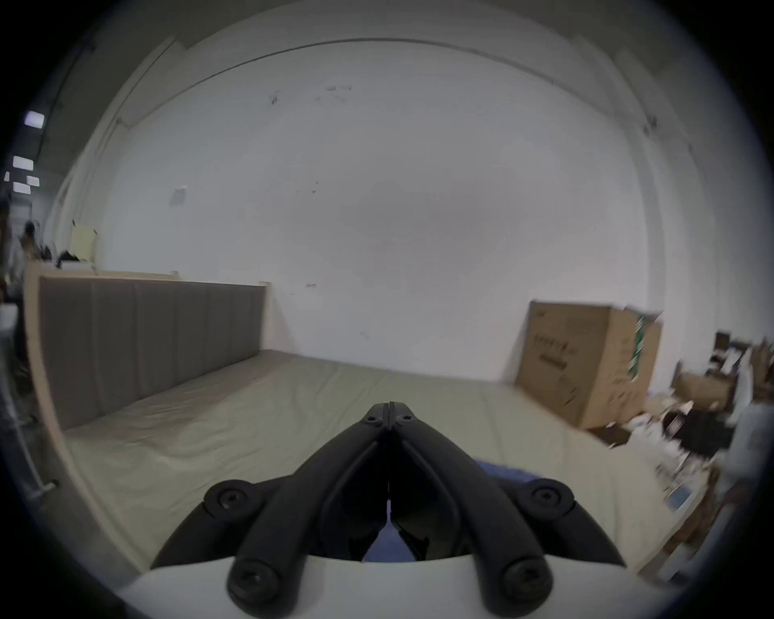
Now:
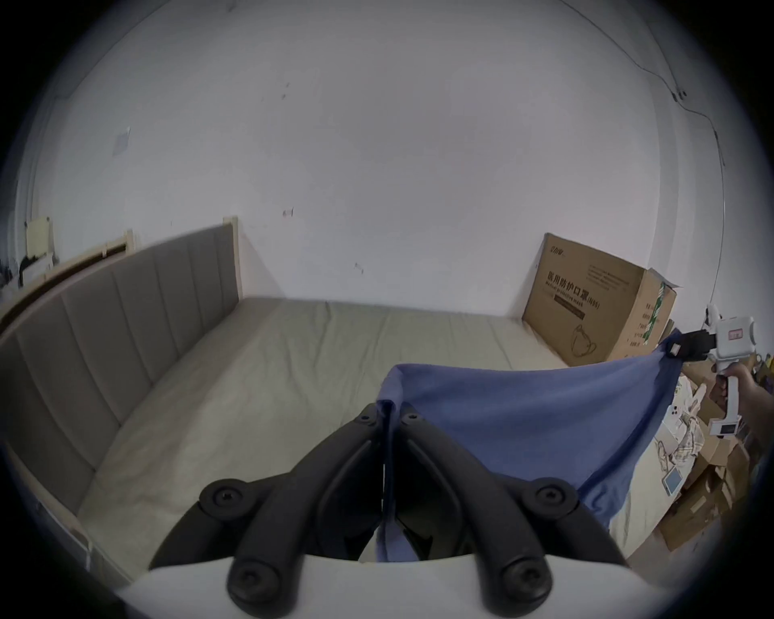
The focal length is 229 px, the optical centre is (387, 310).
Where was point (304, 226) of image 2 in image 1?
[323, 297]
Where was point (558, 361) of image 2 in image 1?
[545, 412]
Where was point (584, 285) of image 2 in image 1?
[564, 338]
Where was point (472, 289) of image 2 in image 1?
[463, 356]
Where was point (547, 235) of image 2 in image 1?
[532, 302]
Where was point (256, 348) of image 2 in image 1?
[271, 380]
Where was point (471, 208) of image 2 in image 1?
[459, 285]
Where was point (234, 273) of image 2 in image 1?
[261, 326]
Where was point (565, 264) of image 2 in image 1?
[547, 324]
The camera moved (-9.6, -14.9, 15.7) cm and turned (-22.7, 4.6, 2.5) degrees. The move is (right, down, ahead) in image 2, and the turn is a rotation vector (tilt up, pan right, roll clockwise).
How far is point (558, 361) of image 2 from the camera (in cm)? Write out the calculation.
Same point in image 1: (545, 412)
Lens distortion: too large to triangulate
Depth ~ 78.9 cm
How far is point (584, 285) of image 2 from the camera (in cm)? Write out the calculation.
Same point in image 1: (564, 338)
Lens distortion: too large to triangulate
Depth ~ 73.3 cm
